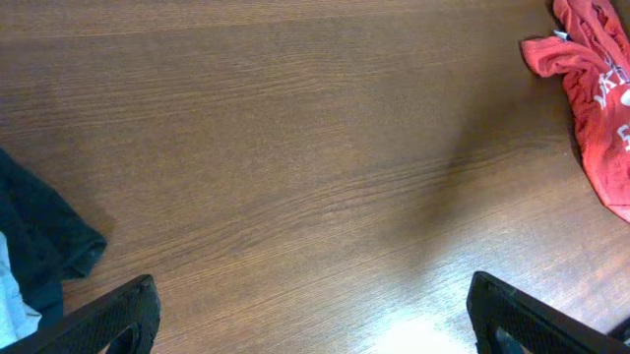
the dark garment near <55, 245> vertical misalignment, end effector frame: 10 centimeters down
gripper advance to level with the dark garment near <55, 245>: 15 centimeters
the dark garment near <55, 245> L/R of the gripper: Left
